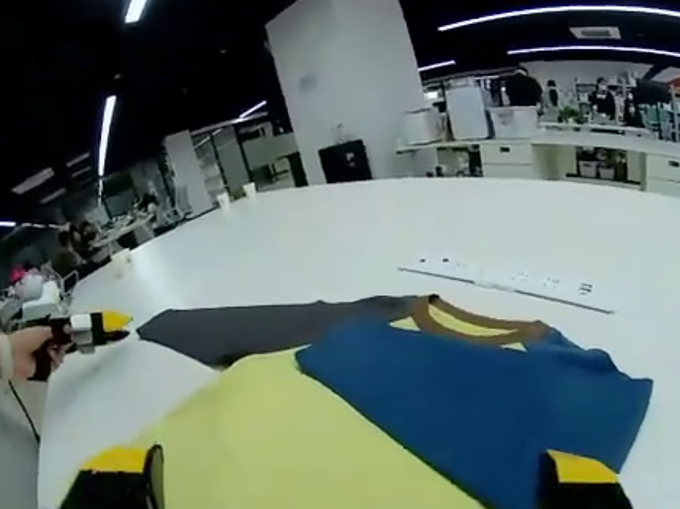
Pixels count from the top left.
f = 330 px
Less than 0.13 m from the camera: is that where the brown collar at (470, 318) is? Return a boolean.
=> False
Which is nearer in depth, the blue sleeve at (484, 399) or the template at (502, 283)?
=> The blue sleeve
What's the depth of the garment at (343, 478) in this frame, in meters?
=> 0.179 m
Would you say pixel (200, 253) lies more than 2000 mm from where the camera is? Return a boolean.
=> False
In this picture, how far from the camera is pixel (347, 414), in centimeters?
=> 23.3 cm
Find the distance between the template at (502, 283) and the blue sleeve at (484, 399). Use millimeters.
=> 187 mm
